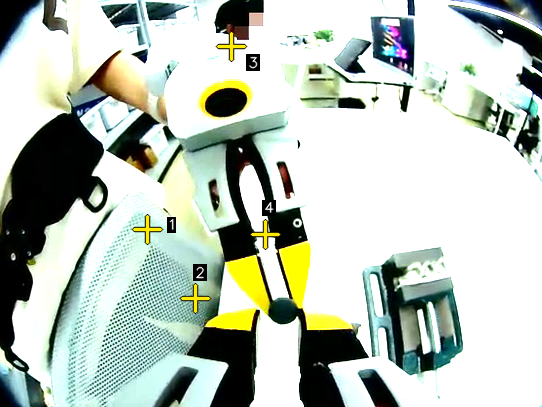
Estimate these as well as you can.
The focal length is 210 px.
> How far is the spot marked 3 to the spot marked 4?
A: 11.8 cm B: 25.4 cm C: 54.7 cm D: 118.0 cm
B
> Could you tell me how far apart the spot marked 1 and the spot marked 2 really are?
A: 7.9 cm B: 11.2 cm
B
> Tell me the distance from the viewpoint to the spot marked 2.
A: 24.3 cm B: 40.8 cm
A
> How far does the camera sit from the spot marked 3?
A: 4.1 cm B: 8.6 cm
B
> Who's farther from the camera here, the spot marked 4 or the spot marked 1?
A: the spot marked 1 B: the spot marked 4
B
